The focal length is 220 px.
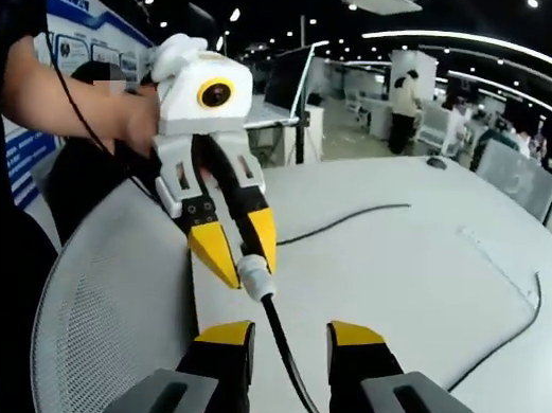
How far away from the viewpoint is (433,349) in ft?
0.651

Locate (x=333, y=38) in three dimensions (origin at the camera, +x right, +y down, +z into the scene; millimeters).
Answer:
(1405, -4292, 4388)

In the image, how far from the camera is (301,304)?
28.6 centimetres

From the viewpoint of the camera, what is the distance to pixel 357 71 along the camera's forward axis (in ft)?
15.117

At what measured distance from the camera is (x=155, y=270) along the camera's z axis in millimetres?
287

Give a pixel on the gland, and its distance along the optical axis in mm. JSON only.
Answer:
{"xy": [253, 274], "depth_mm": 133}

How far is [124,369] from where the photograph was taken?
13.7 centimetres

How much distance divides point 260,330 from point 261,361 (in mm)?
43

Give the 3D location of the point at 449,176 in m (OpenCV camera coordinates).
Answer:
(0.705, -0.131, 0.708)

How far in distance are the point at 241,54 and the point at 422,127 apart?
4.020 meters

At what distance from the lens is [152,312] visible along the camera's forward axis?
233 millimetres

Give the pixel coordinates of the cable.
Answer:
(288, 358)

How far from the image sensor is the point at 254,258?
14.4 cm

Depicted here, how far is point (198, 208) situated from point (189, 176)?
2.7 centimetres

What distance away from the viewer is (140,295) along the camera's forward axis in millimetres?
233

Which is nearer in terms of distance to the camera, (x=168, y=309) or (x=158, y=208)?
(x=168, y=309)

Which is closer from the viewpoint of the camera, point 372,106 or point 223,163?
point 223,163

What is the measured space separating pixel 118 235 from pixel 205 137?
0.634 ft

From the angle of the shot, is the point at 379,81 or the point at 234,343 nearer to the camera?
the point at 234,343
